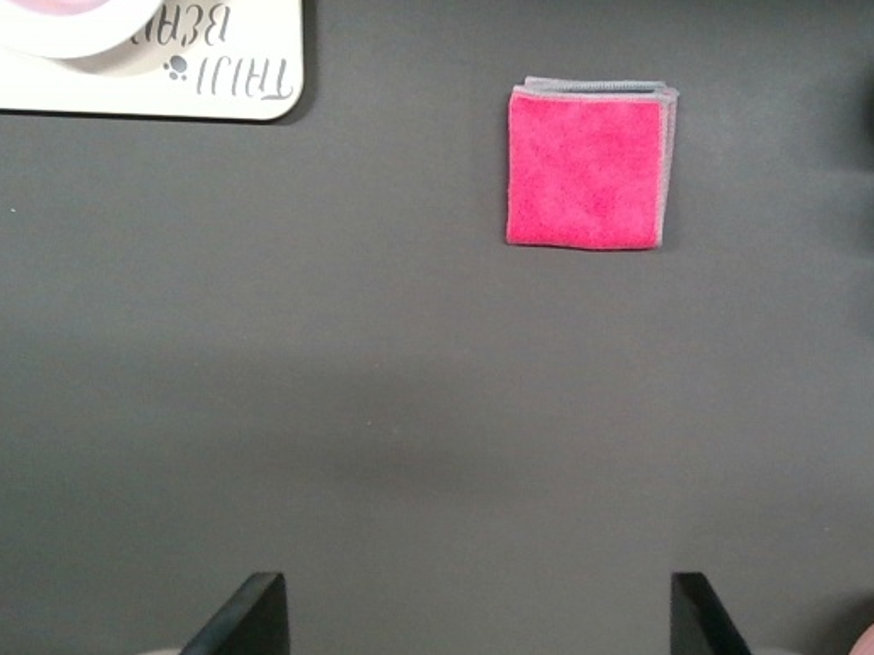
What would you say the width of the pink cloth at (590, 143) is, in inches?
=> 4.7 in
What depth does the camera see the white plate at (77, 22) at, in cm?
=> 51.8 cm
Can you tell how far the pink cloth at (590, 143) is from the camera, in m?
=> 0.495 m
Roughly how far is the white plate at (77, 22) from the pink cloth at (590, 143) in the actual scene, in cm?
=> 42.0 cm
